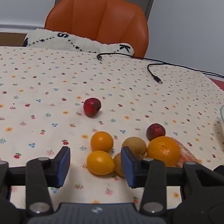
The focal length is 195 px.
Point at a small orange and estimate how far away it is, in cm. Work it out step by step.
Location: (100, 162)
Endpoints: (85, 163), (114, 163)
Apparent size = 114 − 85 = 29 px
Physical size ≈ 2.8 cm
Depth = focal length × physical size / apparent size = 195 × 2.8 / 29 = 18.8 cm
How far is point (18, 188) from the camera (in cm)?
15.0
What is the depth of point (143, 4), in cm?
162.6
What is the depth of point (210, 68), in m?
1.08
